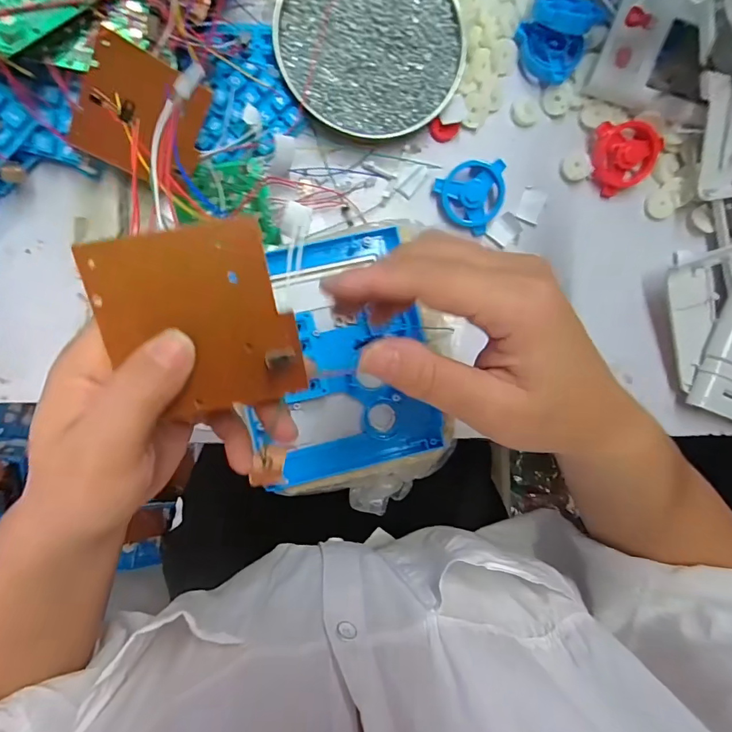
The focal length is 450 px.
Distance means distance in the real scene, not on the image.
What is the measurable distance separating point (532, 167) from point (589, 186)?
0.05 metres

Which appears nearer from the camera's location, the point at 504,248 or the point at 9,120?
the point at 9,120

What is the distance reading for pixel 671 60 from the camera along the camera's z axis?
36.4 cm

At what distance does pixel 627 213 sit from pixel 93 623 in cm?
48.6

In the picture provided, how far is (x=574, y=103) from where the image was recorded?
36.5cm

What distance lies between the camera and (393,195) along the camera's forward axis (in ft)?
1.18

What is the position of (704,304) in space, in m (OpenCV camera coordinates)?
(0.273, -0.049, 0.366)

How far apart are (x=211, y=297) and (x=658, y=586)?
30.1 cm

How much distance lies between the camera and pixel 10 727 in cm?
22.9

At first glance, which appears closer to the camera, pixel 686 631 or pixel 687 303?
pixel 686 631

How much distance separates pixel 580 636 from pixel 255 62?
42.8 cm

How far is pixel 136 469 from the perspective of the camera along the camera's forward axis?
182mm

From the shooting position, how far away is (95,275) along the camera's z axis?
17.0 centimetres

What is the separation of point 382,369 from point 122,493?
11.5cm

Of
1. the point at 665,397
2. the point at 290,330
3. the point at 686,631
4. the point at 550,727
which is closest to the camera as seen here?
the point at 290,330

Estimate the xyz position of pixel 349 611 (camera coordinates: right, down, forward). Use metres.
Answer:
(-0.010, 0.141, 0.261)

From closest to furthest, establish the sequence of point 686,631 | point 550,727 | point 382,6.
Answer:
point 550,727 → point 686,631 → point 382,6

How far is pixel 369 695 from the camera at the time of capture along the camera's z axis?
8.74 inches

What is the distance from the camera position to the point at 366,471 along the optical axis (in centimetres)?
33.5

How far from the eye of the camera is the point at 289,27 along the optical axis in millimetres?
333

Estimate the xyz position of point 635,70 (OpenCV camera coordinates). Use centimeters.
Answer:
(20.9, -22.9, 35.1)

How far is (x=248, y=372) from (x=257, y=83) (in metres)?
0.26

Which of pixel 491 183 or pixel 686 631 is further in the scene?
pixel 491 183
